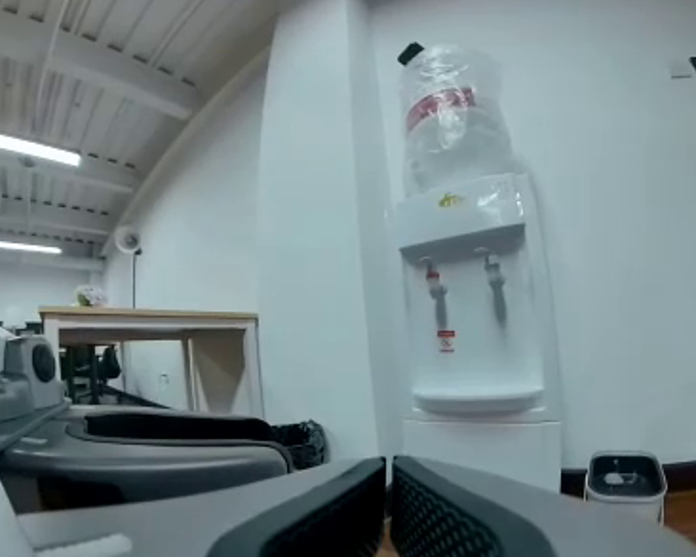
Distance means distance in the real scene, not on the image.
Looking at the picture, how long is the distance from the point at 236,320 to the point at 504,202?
50.68 inches

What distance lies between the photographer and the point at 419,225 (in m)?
0.534

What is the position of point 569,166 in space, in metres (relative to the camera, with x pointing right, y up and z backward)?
(0.653, 0.366, -0.697)

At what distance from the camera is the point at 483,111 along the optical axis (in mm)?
550

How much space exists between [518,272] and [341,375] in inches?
22.50

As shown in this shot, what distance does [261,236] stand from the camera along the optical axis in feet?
3.701

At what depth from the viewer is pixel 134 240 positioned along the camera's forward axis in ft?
4.658

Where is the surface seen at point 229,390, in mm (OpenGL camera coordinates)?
(-716, -639, -1578)

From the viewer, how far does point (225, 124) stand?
6.905 ft

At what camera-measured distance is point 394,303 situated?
55.1 centimetres

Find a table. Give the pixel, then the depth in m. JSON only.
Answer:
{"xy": [151, 324], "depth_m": 1.061}

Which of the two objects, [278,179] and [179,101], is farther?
[179,101]

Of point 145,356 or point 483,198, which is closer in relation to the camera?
point 483,198

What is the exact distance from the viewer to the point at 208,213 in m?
2.012

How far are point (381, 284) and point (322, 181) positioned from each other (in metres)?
0.403

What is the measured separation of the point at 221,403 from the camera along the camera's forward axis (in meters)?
1.622

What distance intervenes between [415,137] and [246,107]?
72.25 inches

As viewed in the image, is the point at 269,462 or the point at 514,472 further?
the point at 514,472
